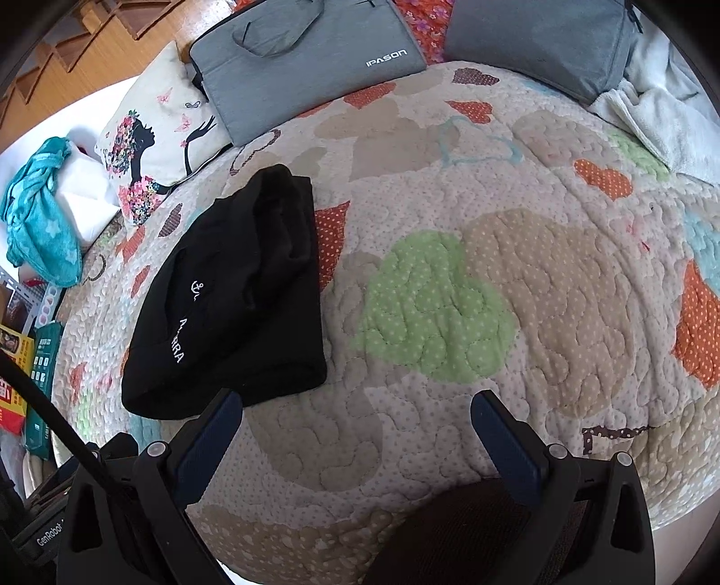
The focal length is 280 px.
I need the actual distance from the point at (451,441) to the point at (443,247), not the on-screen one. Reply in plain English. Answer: Straight-line distance, the point at (451,441) to the point at (443,247): 11.2 cm.
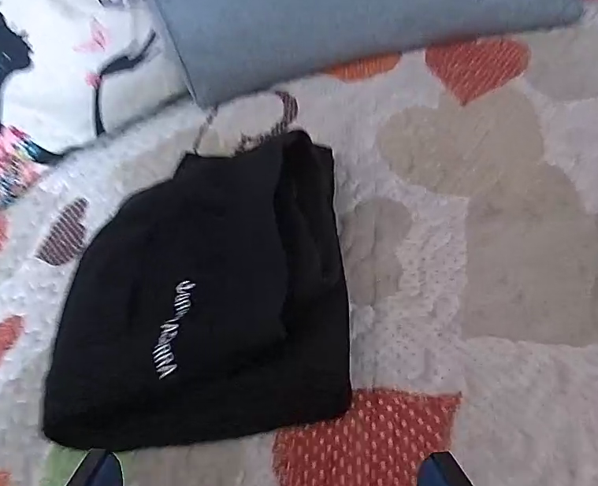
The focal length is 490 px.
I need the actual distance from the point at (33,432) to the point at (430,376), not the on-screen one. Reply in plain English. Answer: Straight-line distance, the point at (33,432) to the point at (430,376): 28.6 cm.
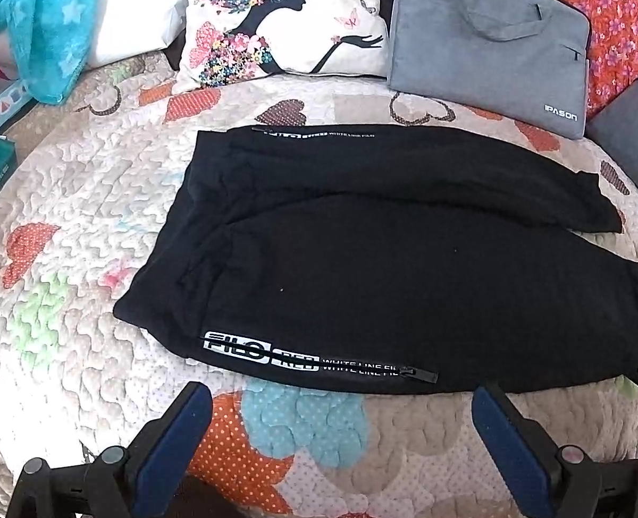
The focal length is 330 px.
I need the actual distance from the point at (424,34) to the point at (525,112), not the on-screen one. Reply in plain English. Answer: Straight-line distance, the point at (424,34) to the point at (525,112): 21.6 cm.
